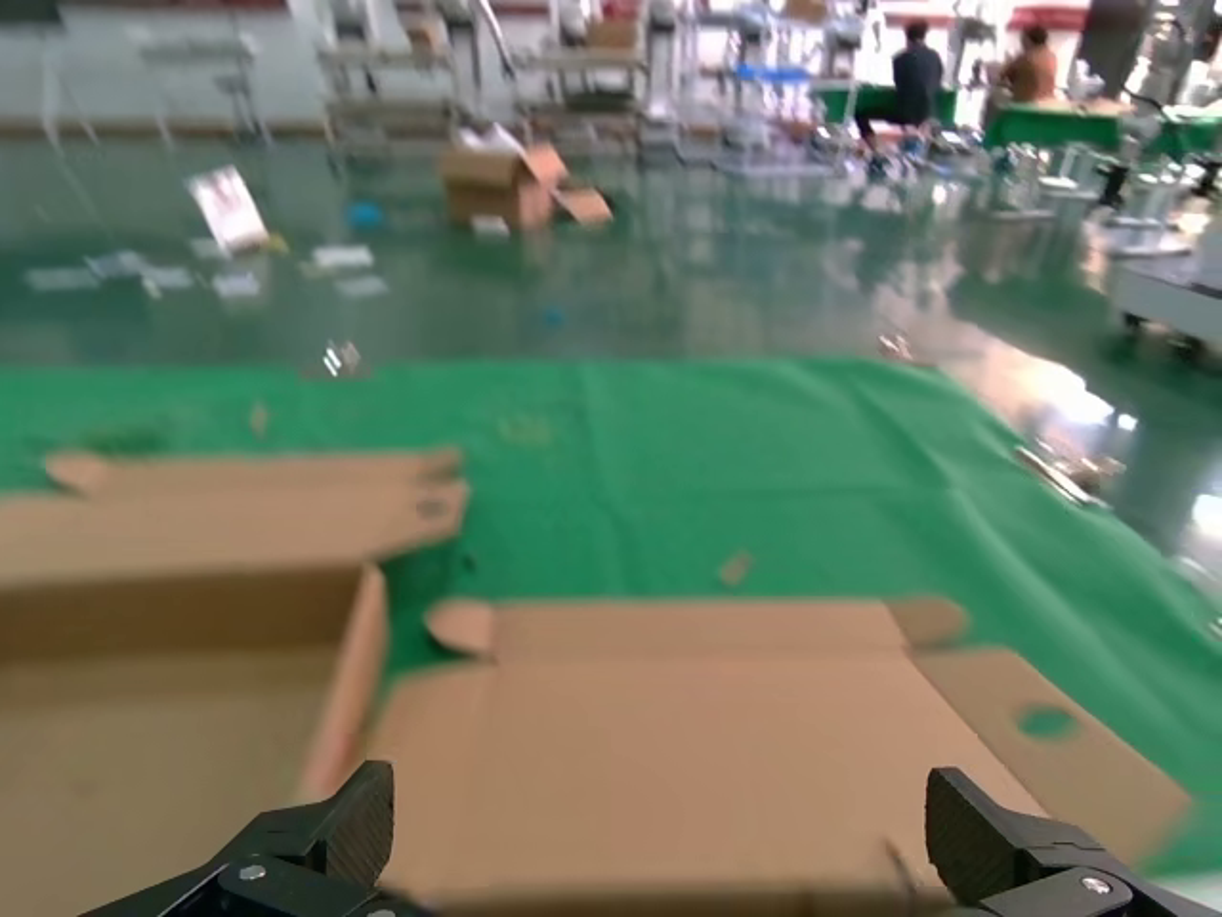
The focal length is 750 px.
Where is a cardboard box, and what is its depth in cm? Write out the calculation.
Location: (638, 755)
Edges: (371, 758), (1138, 758)
Apparent size = 1138 - 371 = 767 px
Real size ≈ 31.4 cm
Depth = focal length * real size / apparent size = 750 * 31.4 / 767 = 30.7 cm
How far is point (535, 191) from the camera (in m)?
4.109
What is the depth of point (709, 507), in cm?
55.3
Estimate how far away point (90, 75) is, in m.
5.181
